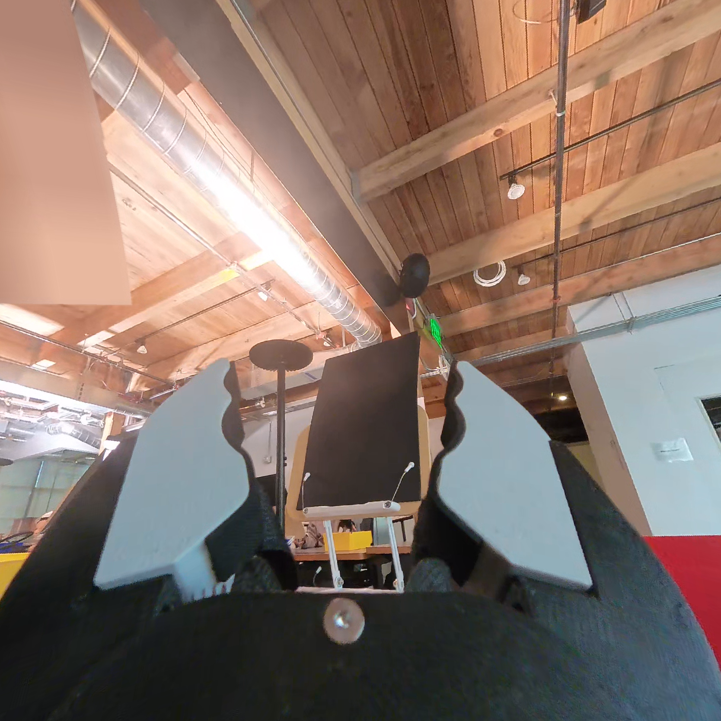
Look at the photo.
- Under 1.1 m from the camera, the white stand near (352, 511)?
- yes
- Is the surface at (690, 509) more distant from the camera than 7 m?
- no
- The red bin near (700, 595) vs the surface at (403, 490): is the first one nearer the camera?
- yes
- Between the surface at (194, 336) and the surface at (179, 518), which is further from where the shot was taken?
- the surface at (194, 336)
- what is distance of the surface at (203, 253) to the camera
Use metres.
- 3.44 m
